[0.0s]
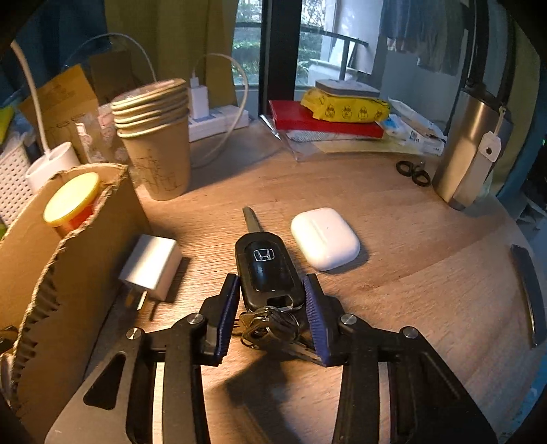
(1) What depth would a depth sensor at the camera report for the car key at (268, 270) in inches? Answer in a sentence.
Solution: The depth at the car key at (268, 270) is 4.6 inches.
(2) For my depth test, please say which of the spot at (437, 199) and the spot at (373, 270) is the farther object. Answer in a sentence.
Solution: Given the spot at (437, 199) and the spot at (373, 270), the farther one from the lens is the spot at (437, 199).
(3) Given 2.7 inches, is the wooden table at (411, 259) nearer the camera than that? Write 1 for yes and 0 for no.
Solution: 0
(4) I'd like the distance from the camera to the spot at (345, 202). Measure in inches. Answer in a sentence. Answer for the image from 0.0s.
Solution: The picture puts the spot at (345, 202) at a depth of 8.2 inches.
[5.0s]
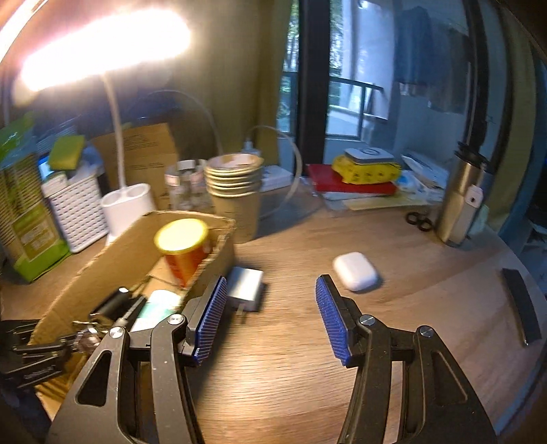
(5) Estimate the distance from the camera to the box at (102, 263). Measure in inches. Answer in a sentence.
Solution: In this image, the depth of the box at (102, 263) is roughly 6.8 inches.
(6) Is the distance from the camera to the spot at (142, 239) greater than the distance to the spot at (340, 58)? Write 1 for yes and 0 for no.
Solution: 0
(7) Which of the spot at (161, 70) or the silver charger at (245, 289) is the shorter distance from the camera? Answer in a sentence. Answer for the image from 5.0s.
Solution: Weighing the spot at (161, 70) against the silver charger at (245, 289) for camera distance, the nearer is the silver charger at (245, 289).
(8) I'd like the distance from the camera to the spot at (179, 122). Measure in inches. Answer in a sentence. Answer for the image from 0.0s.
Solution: In camera coordinates, the spot at (179, 122) has a depth of 6.1 inches.
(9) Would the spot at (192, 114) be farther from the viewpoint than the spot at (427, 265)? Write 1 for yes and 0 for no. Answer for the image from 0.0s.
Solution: 1
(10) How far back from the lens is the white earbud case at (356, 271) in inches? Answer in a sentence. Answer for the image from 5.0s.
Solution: The camera's distance to the white earbud case at (356, 271) comes out to 8.9 inches.
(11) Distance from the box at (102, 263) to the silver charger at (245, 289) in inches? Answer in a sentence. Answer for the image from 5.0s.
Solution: The real-world distance between the silver charger at (245, 289) and the box at (102, 263) is approximately 6.4 inches.
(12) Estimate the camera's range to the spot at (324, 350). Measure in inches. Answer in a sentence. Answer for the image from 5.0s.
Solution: The spot at (324, 350) appears at a camera distance of 6.6 inches.
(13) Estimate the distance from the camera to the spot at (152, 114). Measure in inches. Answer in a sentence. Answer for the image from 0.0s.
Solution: Along the camera's viewing axis, the spot at (152, 114) is 5.1 inches out.
